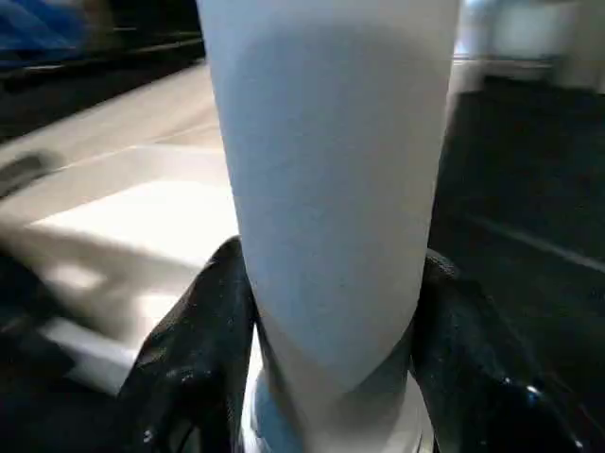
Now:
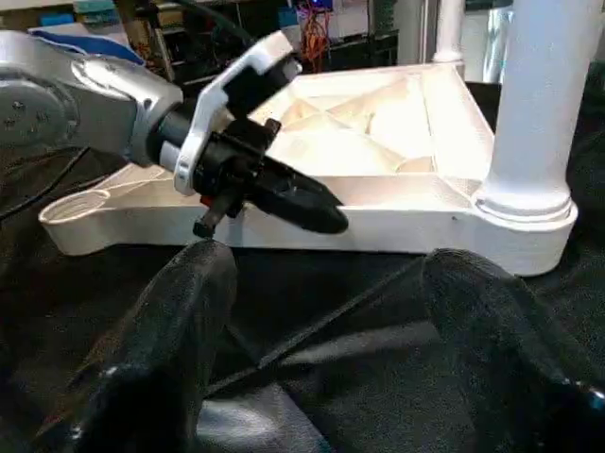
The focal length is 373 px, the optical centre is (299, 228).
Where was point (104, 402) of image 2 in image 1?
on the gripper
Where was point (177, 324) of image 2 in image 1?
on the gripper
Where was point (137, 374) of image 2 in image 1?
on the gripper
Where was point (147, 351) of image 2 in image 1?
on the gripper
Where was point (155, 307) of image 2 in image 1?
on the gripper
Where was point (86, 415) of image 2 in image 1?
on the gripper
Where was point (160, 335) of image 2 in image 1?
on the gripper
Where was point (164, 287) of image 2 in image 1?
on the gripper
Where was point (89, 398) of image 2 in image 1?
on the gripper
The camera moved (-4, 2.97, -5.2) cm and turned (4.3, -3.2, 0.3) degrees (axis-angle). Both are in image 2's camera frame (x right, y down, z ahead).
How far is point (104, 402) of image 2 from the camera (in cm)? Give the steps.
In image 1: it moves with the camera, so can't triangulate
Depth by eye ≈ 5.4 cm
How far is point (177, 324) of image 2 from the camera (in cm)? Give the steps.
In image 1: it moves with the camera, so can't triangulate
Depth by eye ≈ 6.7 cm
